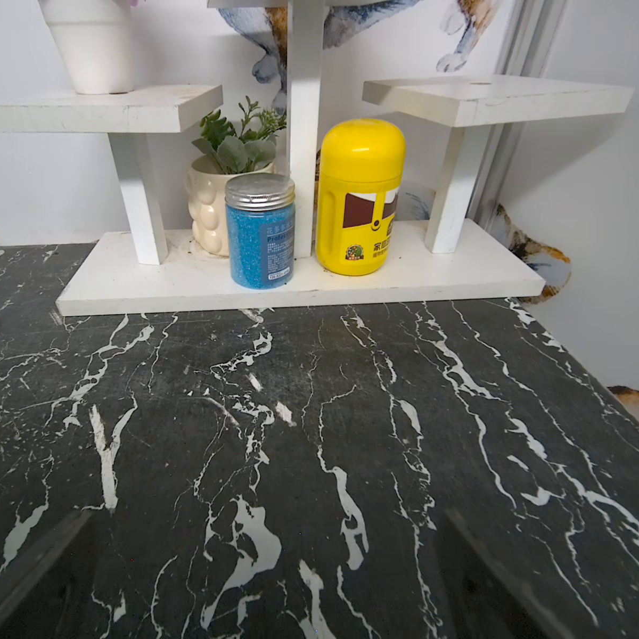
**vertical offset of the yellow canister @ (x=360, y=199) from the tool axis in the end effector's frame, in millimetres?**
up by 39 mm

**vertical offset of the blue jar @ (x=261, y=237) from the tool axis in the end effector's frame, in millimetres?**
up by 11 mm

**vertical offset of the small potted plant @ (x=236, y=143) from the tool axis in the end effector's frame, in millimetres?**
up by 79 mm

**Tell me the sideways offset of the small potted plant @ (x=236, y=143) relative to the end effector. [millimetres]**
left by 34 mm

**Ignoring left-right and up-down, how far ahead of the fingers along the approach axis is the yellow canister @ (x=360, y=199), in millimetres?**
258 mm

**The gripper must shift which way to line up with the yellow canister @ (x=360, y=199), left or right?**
right

